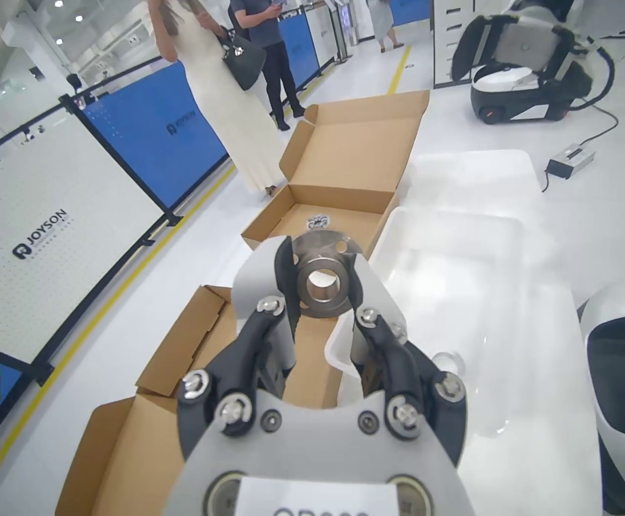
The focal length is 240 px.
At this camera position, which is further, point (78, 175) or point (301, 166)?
point (78, 175)

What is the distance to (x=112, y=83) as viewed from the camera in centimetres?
148.4

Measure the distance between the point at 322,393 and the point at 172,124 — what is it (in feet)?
7.390

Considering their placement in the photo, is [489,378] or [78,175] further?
[78,175]

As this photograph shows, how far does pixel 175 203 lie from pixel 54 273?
2.996ft

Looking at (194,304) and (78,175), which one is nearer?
(194,304)

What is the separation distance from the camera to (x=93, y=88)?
139.8 cm

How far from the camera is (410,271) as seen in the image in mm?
438

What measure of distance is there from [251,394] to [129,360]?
61.05 inches

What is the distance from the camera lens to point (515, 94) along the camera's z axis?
4.120 feet

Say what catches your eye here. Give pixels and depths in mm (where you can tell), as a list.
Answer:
- flanged metal bushing (317, 242): 141 mm
- parked white wheeled machine (522, 64)

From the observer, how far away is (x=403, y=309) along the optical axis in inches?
15.66

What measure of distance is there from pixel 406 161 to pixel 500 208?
0.696 ft

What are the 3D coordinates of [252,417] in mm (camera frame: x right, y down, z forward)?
(-15, 43, 61)

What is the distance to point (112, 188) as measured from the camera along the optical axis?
5.044ft

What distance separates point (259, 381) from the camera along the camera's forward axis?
79mm

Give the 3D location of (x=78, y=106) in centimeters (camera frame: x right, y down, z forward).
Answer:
(-146.3, -96.5, 134.5)

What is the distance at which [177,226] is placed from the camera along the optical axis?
186.3 centimetres
